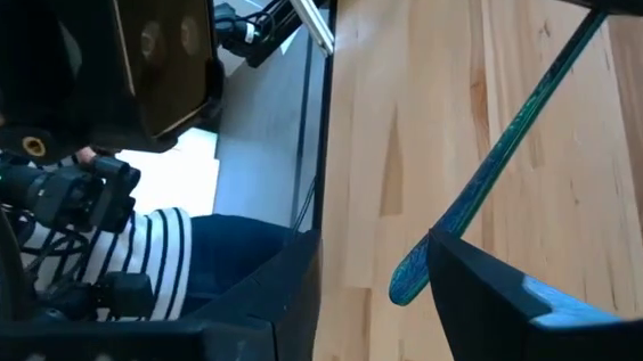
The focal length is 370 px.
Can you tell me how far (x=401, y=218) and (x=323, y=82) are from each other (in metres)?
0.250

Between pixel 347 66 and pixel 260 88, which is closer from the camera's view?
pixel 347 66

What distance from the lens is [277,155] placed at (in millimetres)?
2213

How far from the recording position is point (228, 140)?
2.969 m

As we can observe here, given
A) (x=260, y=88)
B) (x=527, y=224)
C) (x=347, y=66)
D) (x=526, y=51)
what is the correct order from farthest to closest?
(x=260, y=88) > (x=347, y=66) > (x=526, y=51) > (x=527, y=224)

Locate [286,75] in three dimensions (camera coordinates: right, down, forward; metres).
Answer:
(-0.215, -0.657, 2.340)

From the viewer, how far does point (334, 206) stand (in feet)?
1.385

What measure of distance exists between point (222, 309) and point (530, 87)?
28.1cm

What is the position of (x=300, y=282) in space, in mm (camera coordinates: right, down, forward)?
(-4, 20, 73)

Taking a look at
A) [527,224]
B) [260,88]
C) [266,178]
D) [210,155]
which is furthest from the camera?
[210,155]

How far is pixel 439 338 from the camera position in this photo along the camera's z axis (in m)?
0.275

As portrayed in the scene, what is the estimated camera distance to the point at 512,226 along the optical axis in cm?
24.8

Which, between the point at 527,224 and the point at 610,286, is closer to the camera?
the point at 610,286

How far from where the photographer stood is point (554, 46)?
25.7 centimetres

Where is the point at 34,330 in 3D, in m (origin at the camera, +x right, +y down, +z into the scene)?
(-0.028, 0.014, 0.037)

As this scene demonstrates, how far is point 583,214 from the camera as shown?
0.210m

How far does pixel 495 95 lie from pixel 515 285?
0.259 m

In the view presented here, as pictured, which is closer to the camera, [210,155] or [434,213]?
[434,213]

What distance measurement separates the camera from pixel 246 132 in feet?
8.802

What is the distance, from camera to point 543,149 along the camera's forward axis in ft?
0.792

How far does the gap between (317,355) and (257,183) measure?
2021 millimetres

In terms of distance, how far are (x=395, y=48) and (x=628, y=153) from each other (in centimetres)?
26.2

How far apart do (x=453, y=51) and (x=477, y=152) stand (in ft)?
0.348
